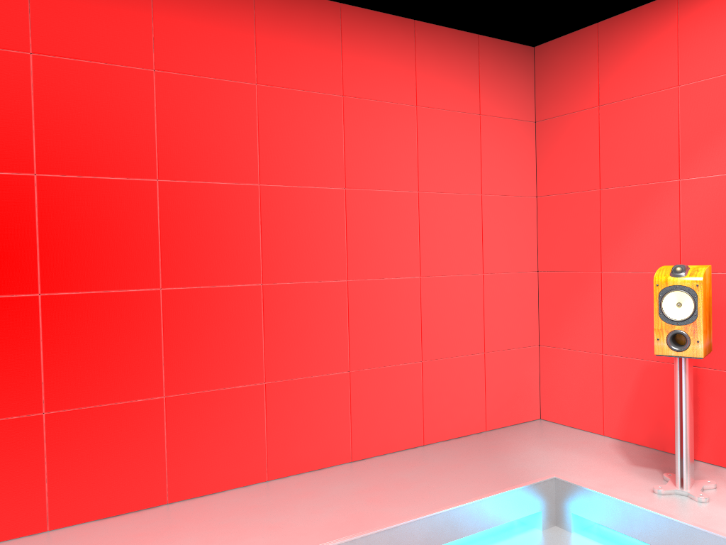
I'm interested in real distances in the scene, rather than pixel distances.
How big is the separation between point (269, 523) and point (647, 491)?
5.73 ft

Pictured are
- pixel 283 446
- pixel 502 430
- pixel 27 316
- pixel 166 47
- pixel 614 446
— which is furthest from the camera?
pixel 502 430

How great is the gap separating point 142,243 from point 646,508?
252 cm

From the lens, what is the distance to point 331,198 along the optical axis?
3374 mm

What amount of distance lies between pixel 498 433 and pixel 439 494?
3.57 feet

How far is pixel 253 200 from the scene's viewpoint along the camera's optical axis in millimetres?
3134

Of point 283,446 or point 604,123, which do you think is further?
point 604,123

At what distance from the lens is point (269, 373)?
126 inches

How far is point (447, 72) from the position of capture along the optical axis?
3799mm

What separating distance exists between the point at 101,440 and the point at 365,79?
226cm

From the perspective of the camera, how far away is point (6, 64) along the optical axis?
8.39ft

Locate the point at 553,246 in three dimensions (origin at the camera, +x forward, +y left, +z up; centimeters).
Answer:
(412, -125, 17)

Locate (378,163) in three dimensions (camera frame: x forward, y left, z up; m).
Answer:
(3.54, -0.09, 0.61)

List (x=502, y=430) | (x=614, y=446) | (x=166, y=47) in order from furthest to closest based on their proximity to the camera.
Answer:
(x=502, y=430) → (x=614, y=446) → (x=166, y=47)

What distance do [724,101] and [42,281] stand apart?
10.9 ft

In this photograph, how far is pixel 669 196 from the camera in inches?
135

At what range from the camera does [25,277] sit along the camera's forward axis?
2599 mm

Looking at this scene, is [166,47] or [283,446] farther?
[283,446]

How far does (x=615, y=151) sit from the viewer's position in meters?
3.71

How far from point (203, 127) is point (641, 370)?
2.74m

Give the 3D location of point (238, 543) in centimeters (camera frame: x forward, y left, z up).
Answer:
(250, 49, -108)

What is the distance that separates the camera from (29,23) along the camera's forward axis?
260 centimetres

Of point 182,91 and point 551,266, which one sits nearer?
point 182,91
